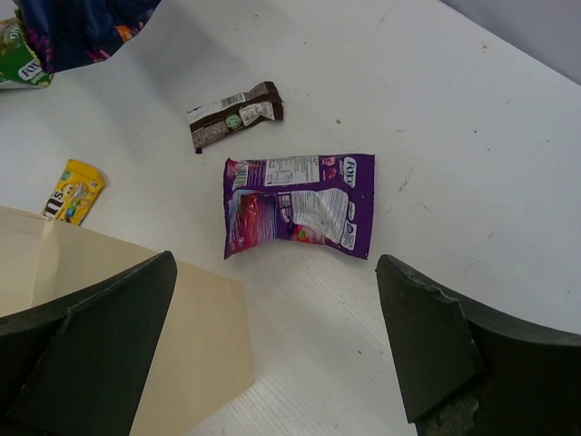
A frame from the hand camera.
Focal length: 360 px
With 0.26 m more along my pointing direction, would I still be short of the dark-purple chip bag at 303,199? -> No.
Along the approach direction, how far is the small brown packet at 241,111 past the fingertips (m)? Tell me briefly. -> Approximately 0.297 m.
Give the distance from the end effector fingertips to the paper bag at 51,259. (in m) Tell me briefly. -> approx 0.093 m
Which way is the small brown packet at 241,111 from the fingertips, left or right, and how far (m)? Tell me briefly. -> It comes to 0.056 m left.
quick check: the dark-purple chip bag at 303,199 left or right of the tool tip
Tell me briefly. -> Confirmed: right.
